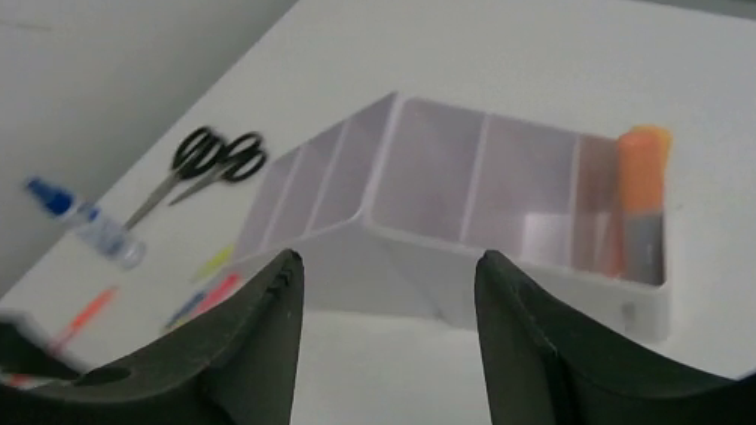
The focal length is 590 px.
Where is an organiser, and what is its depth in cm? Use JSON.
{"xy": [392, 199], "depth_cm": 33.5}
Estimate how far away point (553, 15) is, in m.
0.555
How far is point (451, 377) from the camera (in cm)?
38.3
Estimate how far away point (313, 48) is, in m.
0.670
